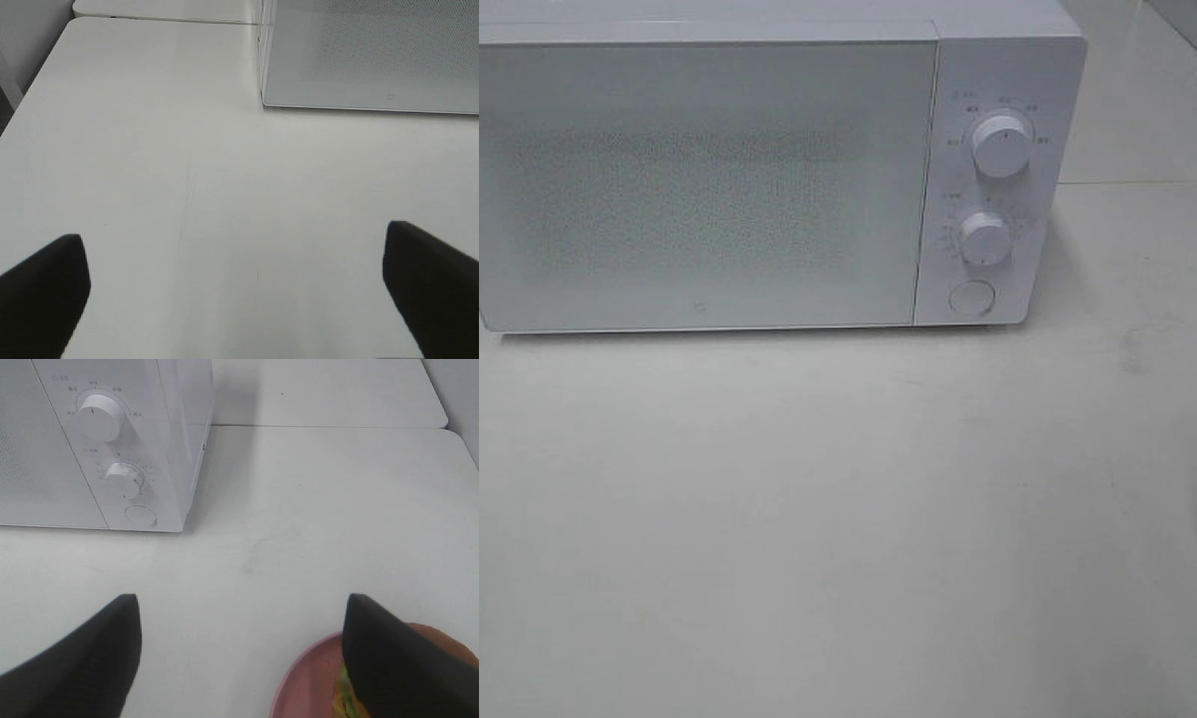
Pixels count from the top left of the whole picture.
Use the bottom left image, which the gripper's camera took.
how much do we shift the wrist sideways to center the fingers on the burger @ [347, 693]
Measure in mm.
Right: 85 mm.

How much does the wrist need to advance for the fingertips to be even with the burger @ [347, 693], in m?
0.120 m.

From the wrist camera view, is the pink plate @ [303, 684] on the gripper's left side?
No.

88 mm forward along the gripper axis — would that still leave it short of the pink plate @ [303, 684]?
Yes.

